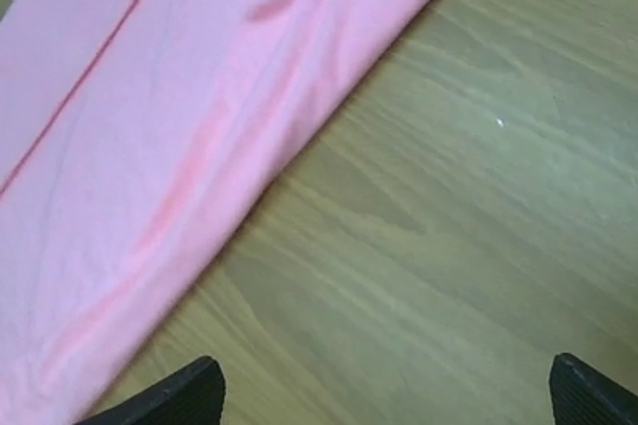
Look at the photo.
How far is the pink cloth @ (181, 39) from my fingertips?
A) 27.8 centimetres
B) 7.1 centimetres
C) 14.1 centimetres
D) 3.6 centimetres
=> A)
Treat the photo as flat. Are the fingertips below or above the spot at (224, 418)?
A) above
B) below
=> A)
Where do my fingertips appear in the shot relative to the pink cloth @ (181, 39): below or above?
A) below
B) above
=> A)
